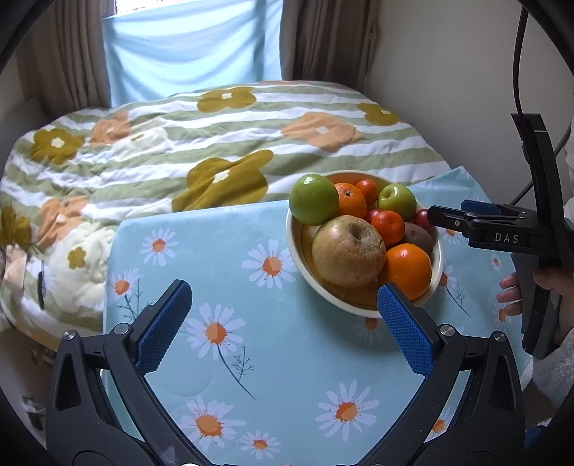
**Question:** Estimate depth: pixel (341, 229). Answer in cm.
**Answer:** 19.3 cm

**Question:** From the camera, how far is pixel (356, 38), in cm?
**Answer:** 99.3 cm

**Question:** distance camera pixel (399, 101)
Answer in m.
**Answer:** 0.992 m

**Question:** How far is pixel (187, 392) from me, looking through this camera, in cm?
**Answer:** 14.9 cm

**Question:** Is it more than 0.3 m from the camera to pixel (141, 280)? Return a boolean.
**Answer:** false

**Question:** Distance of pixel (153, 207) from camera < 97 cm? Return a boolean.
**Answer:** true

